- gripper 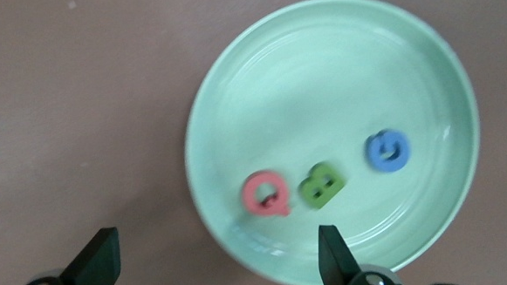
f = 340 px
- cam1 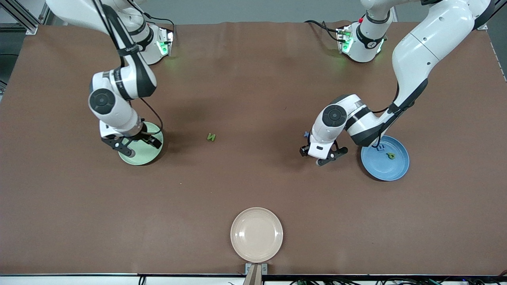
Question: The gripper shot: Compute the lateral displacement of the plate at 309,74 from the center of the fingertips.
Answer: right 0.060 m

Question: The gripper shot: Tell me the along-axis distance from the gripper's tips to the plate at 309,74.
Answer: 0.084 m

